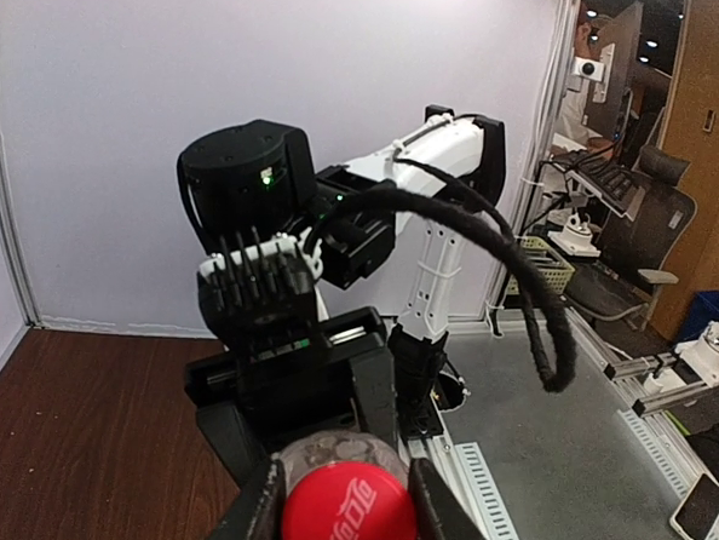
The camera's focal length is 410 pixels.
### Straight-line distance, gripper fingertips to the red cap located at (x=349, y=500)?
1.5 centimeters.

